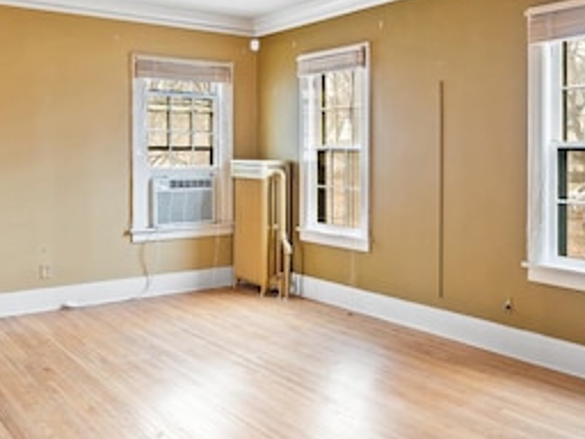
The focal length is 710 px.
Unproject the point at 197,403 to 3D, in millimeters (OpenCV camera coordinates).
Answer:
(-471, 944, 3864)

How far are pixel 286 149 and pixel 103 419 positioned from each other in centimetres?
350

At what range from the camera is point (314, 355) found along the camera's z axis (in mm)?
4670

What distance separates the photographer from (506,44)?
14.3ft

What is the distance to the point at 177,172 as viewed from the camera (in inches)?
265

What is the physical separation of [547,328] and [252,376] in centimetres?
179

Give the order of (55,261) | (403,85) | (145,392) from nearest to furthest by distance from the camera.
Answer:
1. (145,392)
2. (403,85)
3. (55,261)

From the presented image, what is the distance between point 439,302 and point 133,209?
9.54 feet

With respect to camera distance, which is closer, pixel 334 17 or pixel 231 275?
pixel 334 17

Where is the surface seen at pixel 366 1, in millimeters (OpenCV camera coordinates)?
(601, -1743, 5512)

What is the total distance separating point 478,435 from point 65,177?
416 cm

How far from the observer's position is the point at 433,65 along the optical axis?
4950 millimetres

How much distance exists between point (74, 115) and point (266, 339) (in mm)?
2576

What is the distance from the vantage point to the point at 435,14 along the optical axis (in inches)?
193

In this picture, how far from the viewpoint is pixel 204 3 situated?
6.20 meters

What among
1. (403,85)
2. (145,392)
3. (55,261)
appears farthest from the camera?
(55,261)

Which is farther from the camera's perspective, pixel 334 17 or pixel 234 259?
pixel 234 259

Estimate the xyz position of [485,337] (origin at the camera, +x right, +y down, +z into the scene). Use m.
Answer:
(1.30, 0.78, 4.68)

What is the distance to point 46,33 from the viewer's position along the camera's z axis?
19.5 feet

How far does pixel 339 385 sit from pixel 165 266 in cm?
301

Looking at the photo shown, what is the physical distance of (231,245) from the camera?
23.0 ft

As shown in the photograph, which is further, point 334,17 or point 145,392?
point 334,17

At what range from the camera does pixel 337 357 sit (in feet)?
15.1
